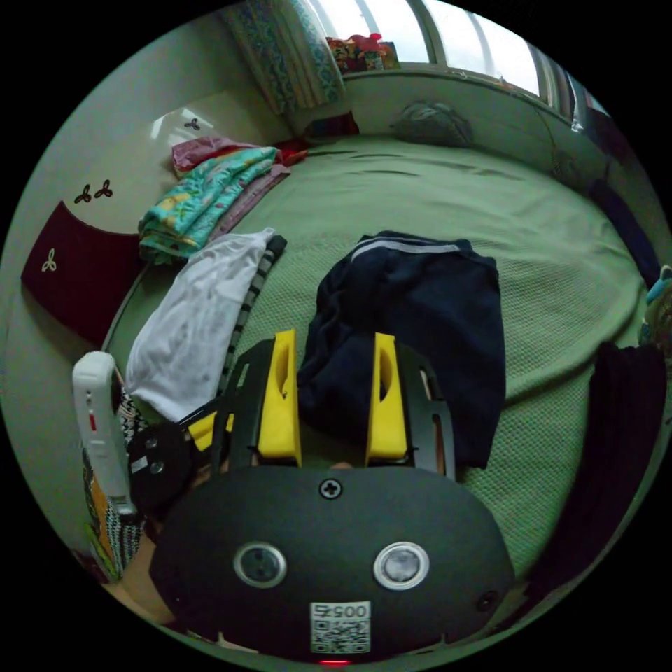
(1) Say which is more distant from the camera: the surface at (498, 248) or the surface at (323, 211).
Solution: The surface at (323, 211).
(2) Compared with the surface at (254, 173), is the surface at (415, 305) closer to the camera?
Solution: Yes
(3) From this vantage point, how far off is the surface at (310, 285)? Measure in inches.
Solution: 11.9 inches, roughly.
